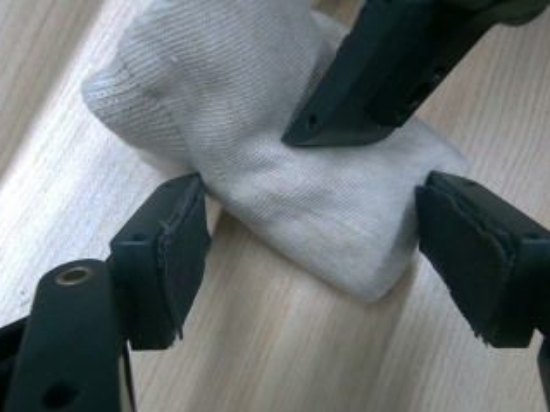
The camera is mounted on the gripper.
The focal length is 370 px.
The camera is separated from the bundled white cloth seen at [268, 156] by 81 mm.
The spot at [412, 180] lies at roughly 88 mm from the camera.
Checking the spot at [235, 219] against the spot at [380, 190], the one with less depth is the spot at [380, 190].
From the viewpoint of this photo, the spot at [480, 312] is 67 mm away.
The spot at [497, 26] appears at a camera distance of 124 mm.
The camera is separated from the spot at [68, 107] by 117 mm.
